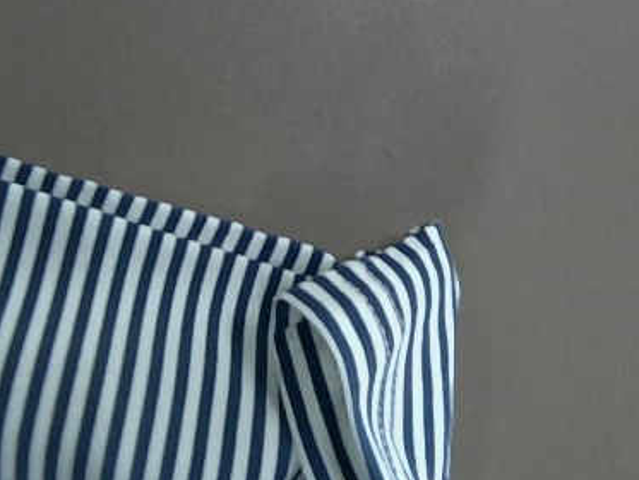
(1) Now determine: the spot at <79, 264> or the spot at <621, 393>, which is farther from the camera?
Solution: The spot at <621, 393>
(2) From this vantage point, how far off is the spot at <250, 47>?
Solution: 20.1 cm
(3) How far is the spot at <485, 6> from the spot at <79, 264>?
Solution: 12.8 cm
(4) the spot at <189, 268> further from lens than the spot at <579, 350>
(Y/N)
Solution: N
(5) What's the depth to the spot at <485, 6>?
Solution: 21.6 cm
